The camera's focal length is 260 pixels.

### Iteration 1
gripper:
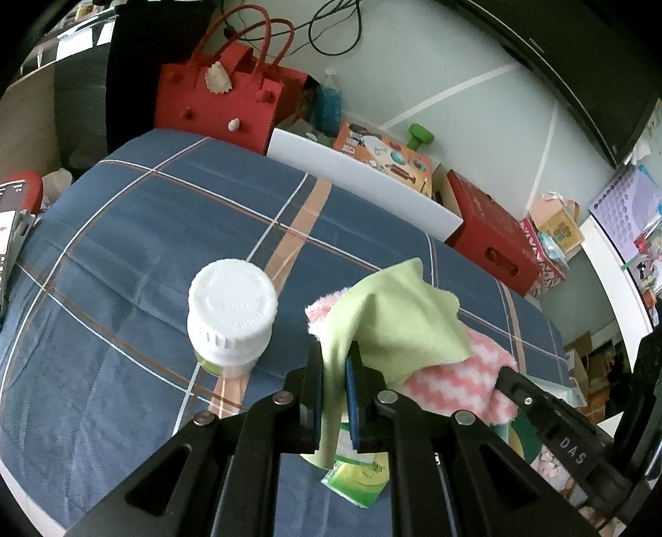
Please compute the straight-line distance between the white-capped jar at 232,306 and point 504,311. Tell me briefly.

My estimate is 18.9 in.

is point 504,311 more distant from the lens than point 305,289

Yes


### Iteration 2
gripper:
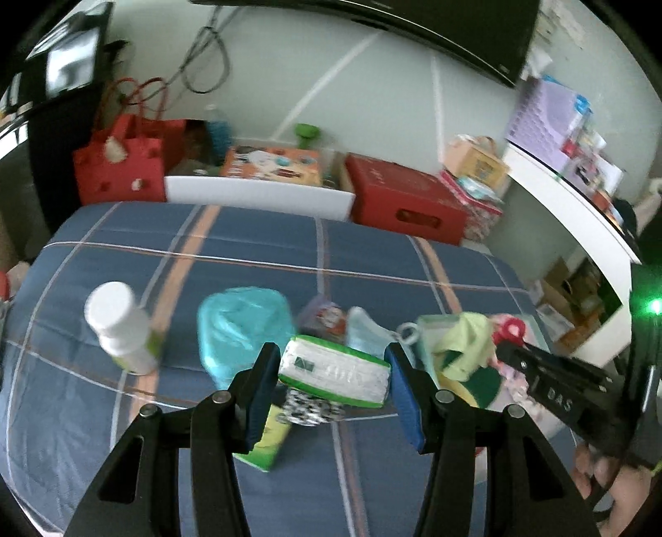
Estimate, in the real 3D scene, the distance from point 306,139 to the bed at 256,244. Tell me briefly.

About 17.0 in.

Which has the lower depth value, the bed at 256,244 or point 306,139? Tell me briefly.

The closer one is the bed at 256,244.

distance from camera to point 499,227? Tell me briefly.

39.2 in from the camera.

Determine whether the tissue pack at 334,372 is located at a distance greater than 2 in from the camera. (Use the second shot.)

Yes

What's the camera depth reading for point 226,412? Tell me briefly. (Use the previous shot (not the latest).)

Its depth is about 6.8 in.

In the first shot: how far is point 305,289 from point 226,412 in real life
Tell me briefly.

~5.7 in

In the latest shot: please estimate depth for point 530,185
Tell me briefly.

Depth: 23.0 in.

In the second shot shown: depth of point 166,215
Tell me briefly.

15.1 in or so.

